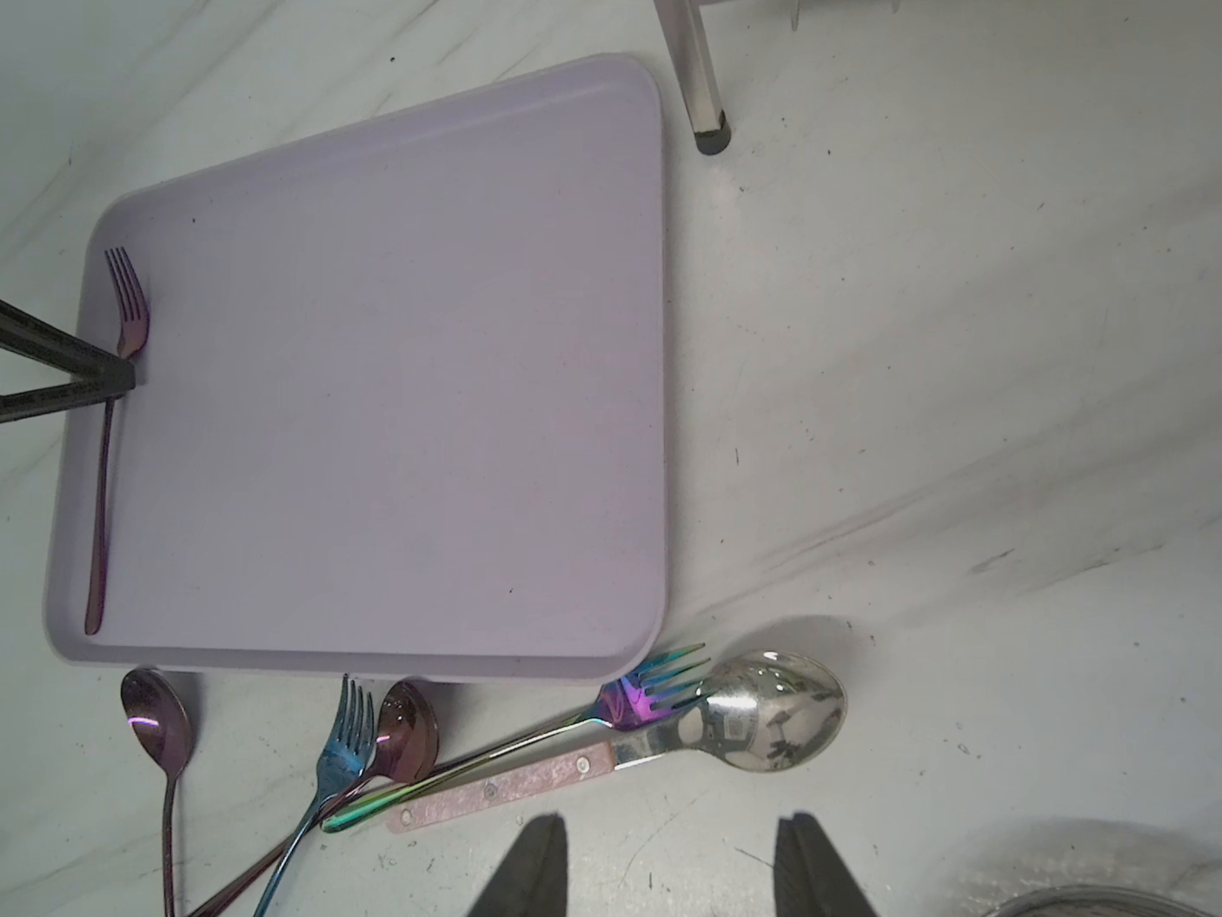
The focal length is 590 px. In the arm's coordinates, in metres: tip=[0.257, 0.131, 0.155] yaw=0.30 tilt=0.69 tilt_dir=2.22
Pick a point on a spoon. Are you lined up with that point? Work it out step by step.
Spoon: at (771, 718)
Where the gripper would land, going straight down: (770, 729)
Gap right in the image ≈ 0.001 m
Gap up in the image ≈ 0.003 m
Image right, in the arm's axes = (cos(yaw), sin(yaw)) = (cos(0.30), sin(0.30)) = (0.955, 0.296)
Image up, in the arm's axes = (-sin(yaw), cos(yaw)) = (-0.296, 0.955)
Move = gap right · image right + gap up · image up = 0.001 · (0.955, 0.296) + 0.003 · (-0.296, 0.955) = (0.000, 0.003) m
New position = tip + move = (0.257, 0.131) + (0.000, 0.003) = (0.257, 0.134) m
Length of the move = √(0.000² + 0.003²) = 0.003 m
Lined up (within 0.02 m)? 0.003 < 0.02, so yes
